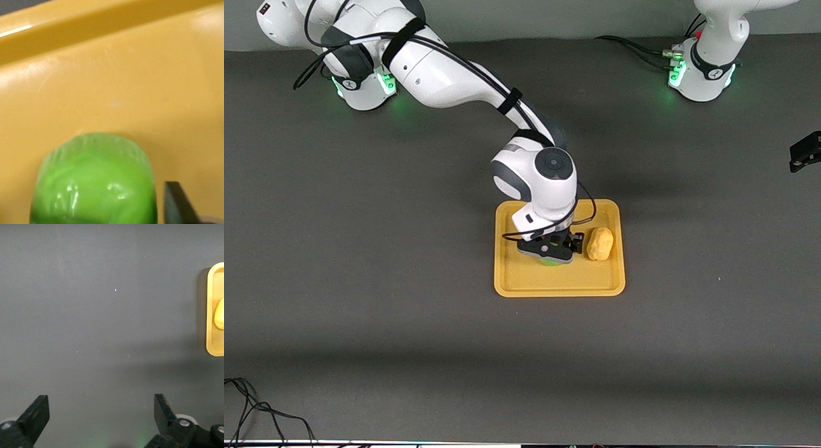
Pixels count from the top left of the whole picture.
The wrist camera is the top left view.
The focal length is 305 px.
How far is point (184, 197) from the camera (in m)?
0.133
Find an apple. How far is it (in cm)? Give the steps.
Location: (94, 203)
Edges: (31, 203), (156, 203)
Apparent size = 156 - 31 = 125 px
Physical size: about 5.7 cm
Depth = focal length * physical size / apparent size = 305 * 5.7 / 125 = 13.9 cm
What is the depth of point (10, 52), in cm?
20.1
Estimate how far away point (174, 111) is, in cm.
19.9
